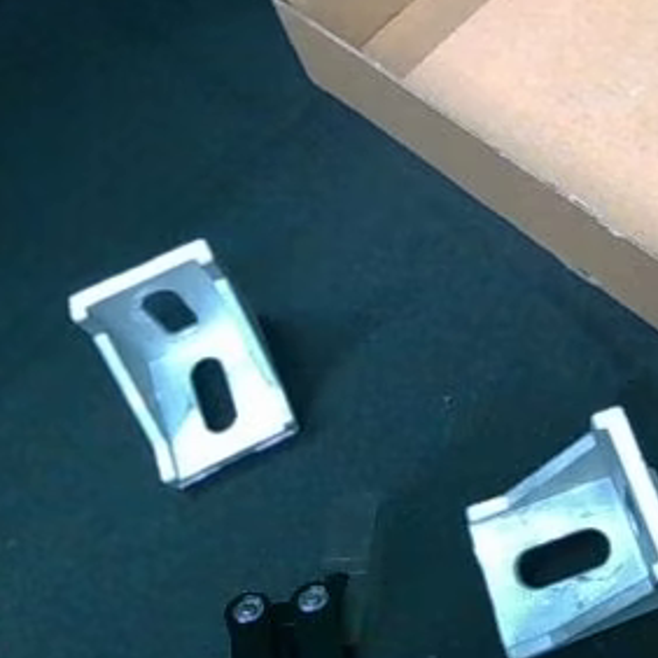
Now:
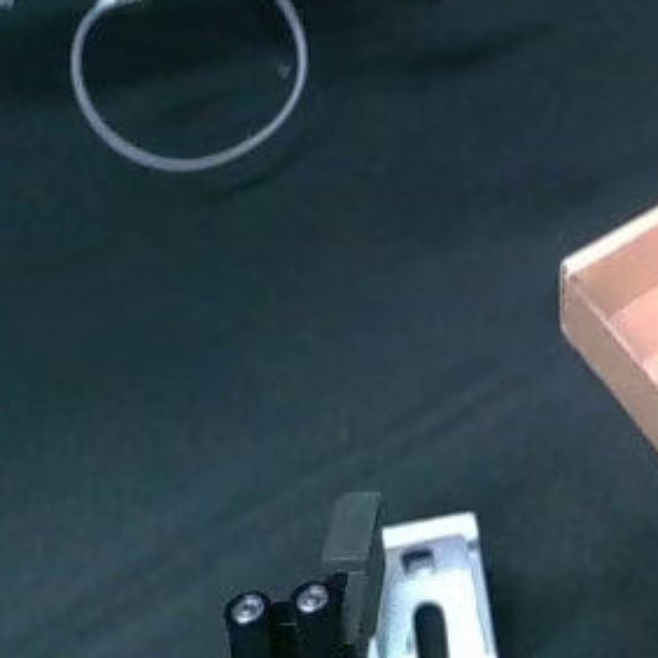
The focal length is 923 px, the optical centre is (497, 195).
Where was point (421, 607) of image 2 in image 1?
[197, 367]
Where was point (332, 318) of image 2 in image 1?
[66, 134]
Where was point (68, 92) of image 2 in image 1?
out of view
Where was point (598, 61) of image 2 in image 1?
out of view
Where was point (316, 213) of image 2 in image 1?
[32, 42]
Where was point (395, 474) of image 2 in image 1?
hidden
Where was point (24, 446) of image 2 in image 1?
out of view
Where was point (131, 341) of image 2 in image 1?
out of view
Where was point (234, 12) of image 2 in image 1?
out of view
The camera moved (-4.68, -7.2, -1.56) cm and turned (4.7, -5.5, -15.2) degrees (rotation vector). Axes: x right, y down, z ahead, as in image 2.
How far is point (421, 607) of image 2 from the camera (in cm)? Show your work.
Match in image 1: (197, 367)
Lens distortion: small
Without the rotation = (197, 367) rotated by (-4.7, 5.5, 15.2) degrees = (244, 367)
Shift in y = 367 - 607 = -240 px
Pixels from centre = 367 - 195 = 172 px
Depth = (focal length * move down - pixels from centre * move ahead) / shift = (923 * (-7.2) - 172 * (-1.56)) / (-240) = (-6645.6 - (-268.32)) / (-240) = -6377.28 / (-240) = 26.6 cm
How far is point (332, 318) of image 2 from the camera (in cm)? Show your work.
Match in image 1: (66, 134)
Lens distortion: small
Without the rotation = (66, 134) rotated by (-4.7, 5.5, 15.2) degrees = (191, 115)
Shift in y = 115 - 318 = -203 px
Pixels from centre = 115 - 195 = -80 px
Depth = (focal length * move down - pixels from centre * move ahead) / shift = (923 * (-7.2) - (-80) * (-1.56)) / (-203) = (-6645.6 - 124.8) / (-203) = -6770.4 / (-203) = 33.4 cm
